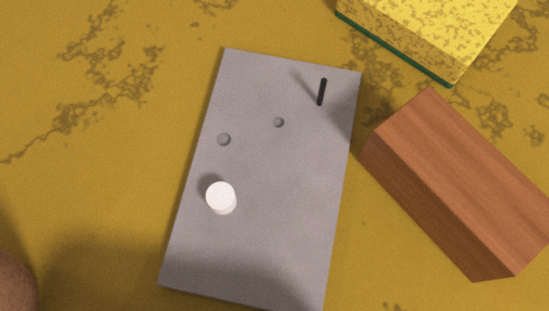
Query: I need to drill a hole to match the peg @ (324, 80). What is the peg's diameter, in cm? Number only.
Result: 0.4
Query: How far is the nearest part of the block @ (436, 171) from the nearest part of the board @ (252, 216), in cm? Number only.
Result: 0.7
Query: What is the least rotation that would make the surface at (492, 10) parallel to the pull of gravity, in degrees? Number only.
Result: 90
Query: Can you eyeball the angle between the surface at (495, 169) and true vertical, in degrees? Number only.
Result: 90
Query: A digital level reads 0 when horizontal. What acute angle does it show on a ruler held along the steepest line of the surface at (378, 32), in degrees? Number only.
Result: 88
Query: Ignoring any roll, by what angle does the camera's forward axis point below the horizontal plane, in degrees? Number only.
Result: 70
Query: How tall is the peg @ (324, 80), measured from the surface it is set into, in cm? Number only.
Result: 3.3
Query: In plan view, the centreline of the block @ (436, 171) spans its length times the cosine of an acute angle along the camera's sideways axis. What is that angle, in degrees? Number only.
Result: 51
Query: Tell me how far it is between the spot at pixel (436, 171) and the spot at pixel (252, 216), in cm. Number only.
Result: 11.5
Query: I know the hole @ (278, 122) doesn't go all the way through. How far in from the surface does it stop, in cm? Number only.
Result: 0.4
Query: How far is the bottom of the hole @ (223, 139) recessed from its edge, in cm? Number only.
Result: 0.4
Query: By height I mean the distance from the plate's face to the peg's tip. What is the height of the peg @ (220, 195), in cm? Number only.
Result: 1.5
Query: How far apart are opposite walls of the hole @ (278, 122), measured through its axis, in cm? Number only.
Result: 0.8
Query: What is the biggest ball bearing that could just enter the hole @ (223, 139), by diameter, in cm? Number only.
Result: 1.0
